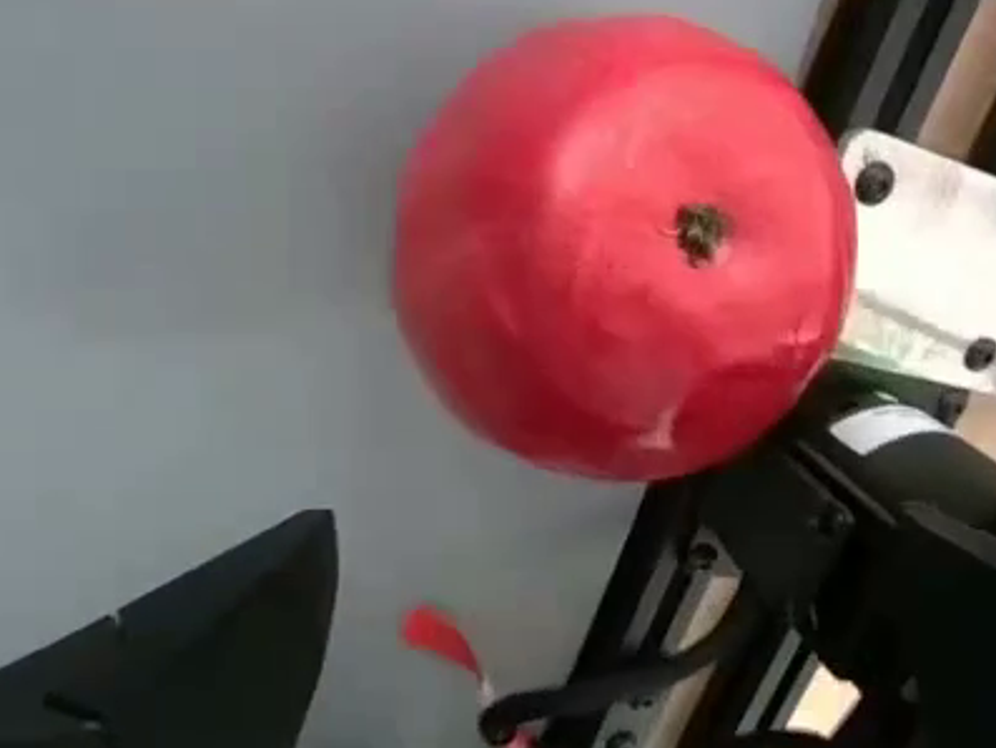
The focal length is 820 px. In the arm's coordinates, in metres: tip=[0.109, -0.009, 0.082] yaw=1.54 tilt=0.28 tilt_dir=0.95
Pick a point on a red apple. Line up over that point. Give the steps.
Red apple: pixel (625, 247)
Going straight down, the gripper lands at: (589, 469)
Gap right in the picture: about 0.005 m
Gap up in the picture: about 0.034 m
Picture right, in the arm's axes = (cos(yaw), sin(yaw)) = (cos(1.54), sin(1.54)) = (0.031, 1.000)
Picture up, in the arm's axes = (-sin(yaw), cos(yaw)) = (-1.000, 0.031)
Move = gap right * picture right + gap up * picture up = 0.005 * (0.031, 1.000) + 0.034 * (-1.000, 0.031) = (-0.034, 0.006) m
New position = tip + move = (0.109, -0.009) + (-0.034, 0.006) = (0.075, -0.003) m
Distance to move = sqrt((-0.034)^2 + 0.006^2) = 0.035 m
Lined up before moving (within 0.02 m)? 0.035 >= 0.02, so no
